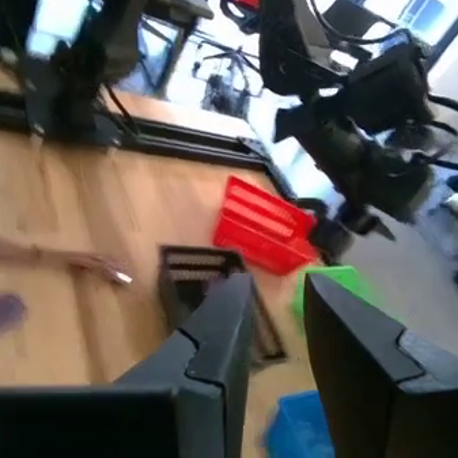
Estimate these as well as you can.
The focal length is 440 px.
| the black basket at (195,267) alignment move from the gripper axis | 2.6 in left and 7.5 in down |
